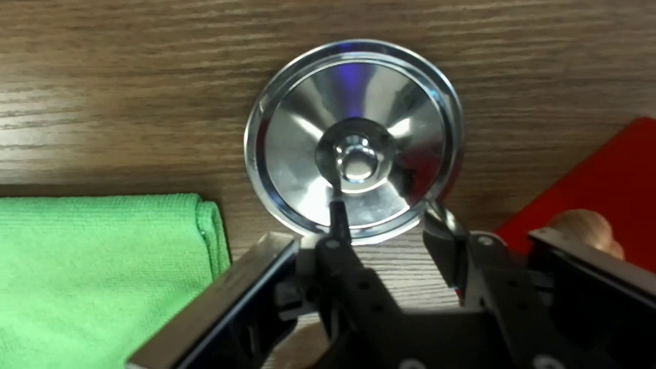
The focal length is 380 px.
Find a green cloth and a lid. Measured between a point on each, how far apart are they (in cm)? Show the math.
Green cloth: at (110, 259), depth: about 18.3 cm
Lid: at (361, 100), depth: about 15.9 cm
Offset in the image plane: about 14.0 cm
Depth offset = 18.3 - 15.9 = 2.4 cm
Straight-line distance = sqrt(offset in the image plane^2 + depth offset^2) = sqrt(14.0^2 + 2.4^2) = 14.2 cm
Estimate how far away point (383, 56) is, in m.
0.152
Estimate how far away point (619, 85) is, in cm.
16.1
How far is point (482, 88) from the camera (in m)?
0.160
